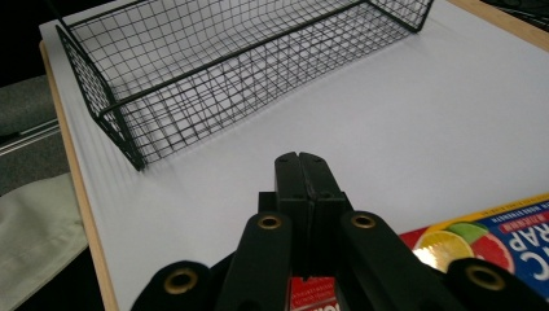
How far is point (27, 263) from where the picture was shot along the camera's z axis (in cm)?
22.7

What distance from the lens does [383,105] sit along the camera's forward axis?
0.29 metres

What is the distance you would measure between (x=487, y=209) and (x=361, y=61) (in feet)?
0.66

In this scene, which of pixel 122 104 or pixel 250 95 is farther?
pixel 250 95

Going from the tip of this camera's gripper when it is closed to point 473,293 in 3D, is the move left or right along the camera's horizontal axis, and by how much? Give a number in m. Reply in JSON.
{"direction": "right", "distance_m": 0.027}

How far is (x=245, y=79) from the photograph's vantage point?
0.32 m

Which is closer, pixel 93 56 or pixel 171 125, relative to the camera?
pixel 171 125

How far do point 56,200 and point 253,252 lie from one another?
344 mm

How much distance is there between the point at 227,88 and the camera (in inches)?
12.37

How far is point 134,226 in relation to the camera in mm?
234

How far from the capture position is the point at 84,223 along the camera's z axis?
23.9 cm

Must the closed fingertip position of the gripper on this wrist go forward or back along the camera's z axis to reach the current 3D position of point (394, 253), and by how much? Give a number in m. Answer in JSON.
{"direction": "back", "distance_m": 0.053}

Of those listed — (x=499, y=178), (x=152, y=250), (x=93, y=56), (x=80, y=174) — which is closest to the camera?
(x=152, y=250)

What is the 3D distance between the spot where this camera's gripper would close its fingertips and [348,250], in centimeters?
4.8

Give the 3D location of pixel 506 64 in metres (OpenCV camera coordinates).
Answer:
(0.270, -0.107, 0.322)

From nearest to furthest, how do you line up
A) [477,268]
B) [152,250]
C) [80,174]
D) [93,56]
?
[477,268] → [152,250] → [80,174] → [93,56]

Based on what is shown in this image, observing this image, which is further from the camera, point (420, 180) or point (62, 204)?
point (62, 204)

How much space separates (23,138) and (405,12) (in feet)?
4.65

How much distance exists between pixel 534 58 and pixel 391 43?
0.525 feet

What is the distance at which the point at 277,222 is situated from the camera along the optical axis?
72 millimetres

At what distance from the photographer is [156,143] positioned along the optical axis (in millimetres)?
278

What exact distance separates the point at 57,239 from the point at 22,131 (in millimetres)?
1269

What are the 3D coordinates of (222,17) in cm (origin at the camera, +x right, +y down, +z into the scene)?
(-7.3, -19.8, 39.9)

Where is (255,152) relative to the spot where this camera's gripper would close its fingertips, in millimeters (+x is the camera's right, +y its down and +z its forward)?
(-26, -12, 156)

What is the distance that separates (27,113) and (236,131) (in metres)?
1.43

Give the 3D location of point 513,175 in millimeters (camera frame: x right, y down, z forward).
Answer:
(212, 17, 246)

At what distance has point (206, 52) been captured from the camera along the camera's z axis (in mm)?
355
